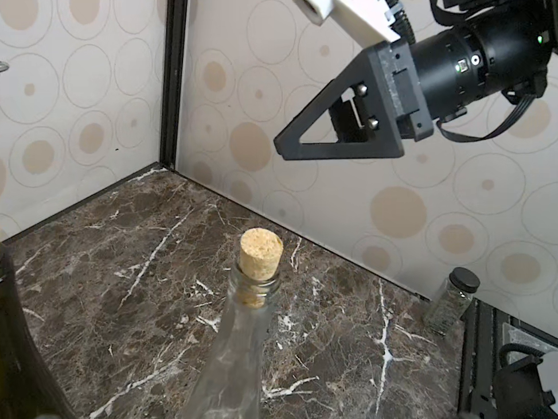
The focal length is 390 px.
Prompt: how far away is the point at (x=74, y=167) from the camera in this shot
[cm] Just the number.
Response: 71.4

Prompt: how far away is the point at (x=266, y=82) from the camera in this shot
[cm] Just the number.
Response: 77.4

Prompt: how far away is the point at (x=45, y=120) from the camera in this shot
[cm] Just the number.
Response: 62.2

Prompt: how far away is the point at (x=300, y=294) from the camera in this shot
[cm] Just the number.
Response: 66.1

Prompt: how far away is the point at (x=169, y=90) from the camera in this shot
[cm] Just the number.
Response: 85.2

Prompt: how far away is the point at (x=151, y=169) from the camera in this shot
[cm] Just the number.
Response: 86.4

